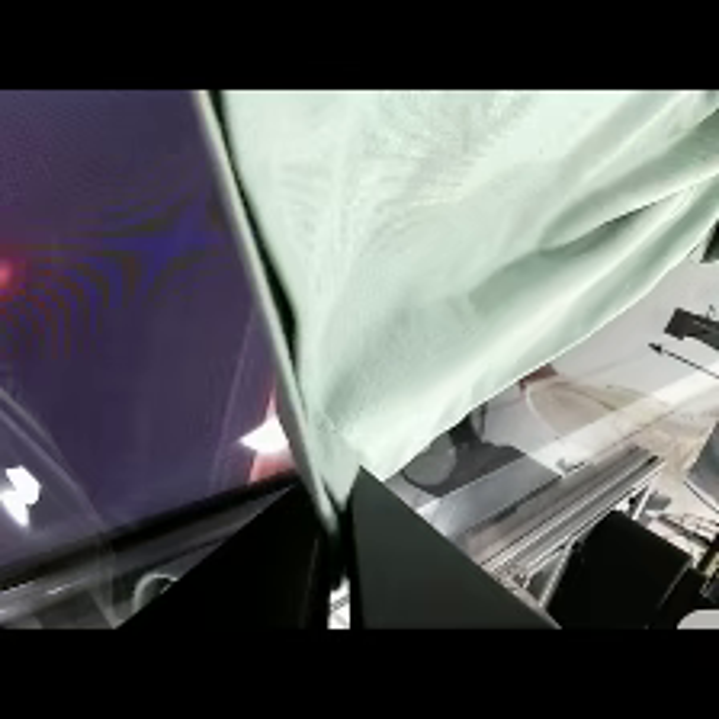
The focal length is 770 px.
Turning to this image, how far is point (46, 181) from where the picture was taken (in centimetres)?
15.6

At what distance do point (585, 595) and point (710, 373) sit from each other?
0.297 meters

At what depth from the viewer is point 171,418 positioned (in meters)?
0.216

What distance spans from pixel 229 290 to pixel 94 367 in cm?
4.1

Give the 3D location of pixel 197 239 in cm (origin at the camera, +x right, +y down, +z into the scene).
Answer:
(-3.4, -3.3, 19.1)

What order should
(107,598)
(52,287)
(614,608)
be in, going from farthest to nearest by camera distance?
1. (614,608)
2. (107,598)
3. (52,287)

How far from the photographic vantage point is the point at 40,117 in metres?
0.148

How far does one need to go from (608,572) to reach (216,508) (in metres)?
0.446

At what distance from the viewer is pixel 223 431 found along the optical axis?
0.235 meters

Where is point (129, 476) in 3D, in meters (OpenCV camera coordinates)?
(-0.057, 0.029, 0.216)

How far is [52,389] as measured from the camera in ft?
0.601

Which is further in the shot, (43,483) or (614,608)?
(614,608)

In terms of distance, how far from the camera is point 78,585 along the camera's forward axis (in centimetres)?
22.2

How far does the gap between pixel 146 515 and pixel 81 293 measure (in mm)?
80

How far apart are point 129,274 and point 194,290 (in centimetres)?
2.1

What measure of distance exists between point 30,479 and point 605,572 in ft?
1.699

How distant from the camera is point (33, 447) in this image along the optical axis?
18.8 centimetres

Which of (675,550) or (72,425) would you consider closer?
(72,425)

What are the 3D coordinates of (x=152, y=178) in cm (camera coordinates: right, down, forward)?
(-4.1, -4.3, 17.3)

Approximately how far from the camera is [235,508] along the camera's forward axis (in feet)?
0.849

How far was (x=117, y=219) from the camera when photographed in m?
0.172

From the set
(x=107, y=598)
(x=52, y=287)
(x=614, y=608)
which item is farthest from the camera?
(x=614, y=608)

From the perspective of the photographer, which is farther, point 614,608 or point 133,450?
point 614,608
